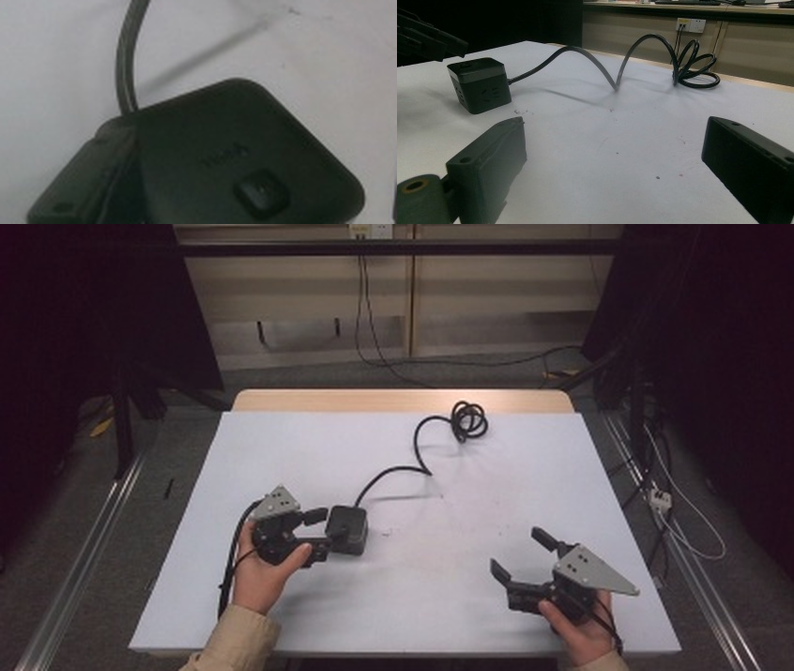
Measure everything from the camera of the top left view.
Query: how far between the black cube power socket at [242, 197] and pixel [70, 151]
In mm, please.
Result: 100 millimeters
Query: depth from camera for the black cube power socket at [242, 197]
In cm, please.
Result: 11.6 centimeters
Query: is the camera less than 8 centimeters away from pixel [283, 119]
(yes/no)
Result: no
